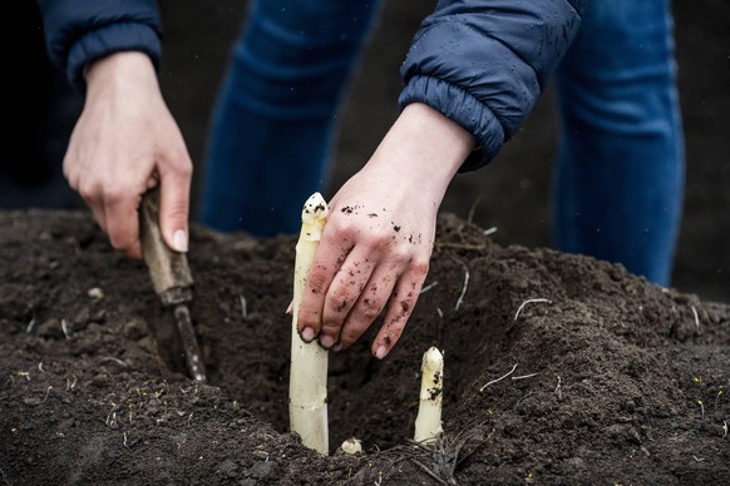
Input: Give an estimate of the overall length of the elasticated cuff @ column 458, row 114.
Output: 3 inches
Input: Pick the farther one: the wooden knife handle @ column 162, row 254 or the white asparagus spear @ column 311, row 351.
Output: the wooden knife handle
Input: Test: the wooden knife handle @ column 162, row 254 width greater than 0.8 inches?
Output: yes
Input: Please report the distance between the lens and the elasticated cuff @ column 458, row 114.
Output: 41 inches
